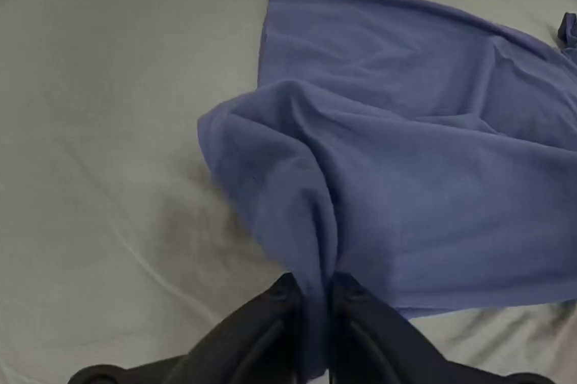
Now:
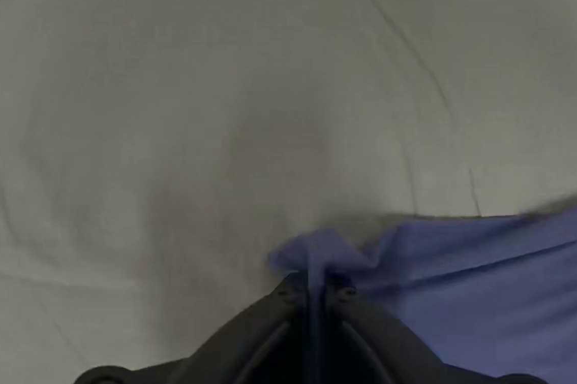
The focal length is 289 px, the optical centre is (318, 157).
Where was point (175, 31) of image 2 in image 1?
[186, 3]
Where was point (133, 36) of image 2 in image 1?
[155, 5]
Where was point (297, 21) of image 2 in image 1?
out of view
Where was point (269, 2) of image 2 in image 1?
out of view
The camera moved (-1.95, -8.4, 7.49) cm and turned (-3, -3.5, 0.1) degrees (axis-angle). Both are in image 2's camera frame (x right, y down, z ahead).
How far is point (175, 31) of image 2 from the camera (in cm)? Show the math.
Match in image 1: (186, 3)
Lens distortion: too large to triangulate
Depth ≈ 18.0 cm
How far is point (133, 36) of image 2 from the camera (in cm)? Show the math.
Match in image 1: (155, 5)
Lens distortion: too large to triangulate
Depth ≈ 17.7 cm
